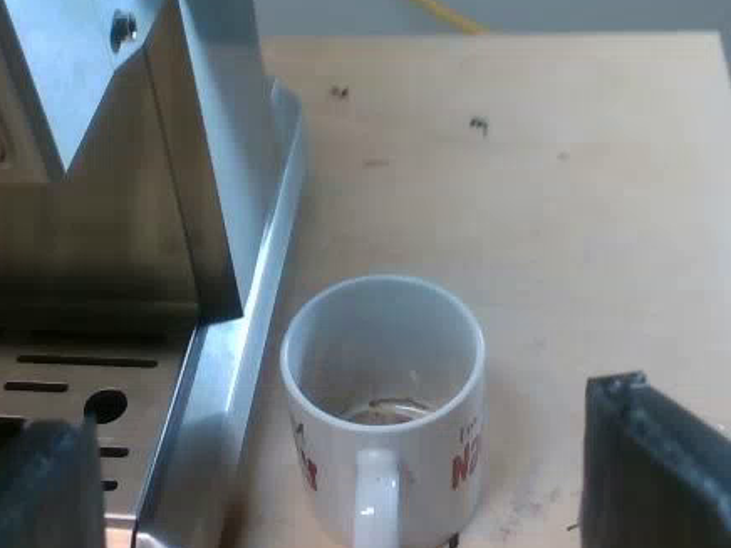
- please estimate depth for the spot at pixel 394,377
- Its depth is about 46.3 cm.
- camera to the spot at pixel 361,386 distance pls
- It's 46.5 cm away.
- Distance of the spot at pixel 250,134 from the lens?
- The depth is 49.4 cm.
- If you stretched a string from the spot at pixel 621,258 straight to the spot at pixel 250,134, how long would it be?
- About 21.5 cm.
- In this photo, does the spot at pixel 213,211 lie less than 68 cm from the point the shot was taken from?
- yes
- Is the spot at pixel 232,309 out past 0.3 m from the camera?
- yes
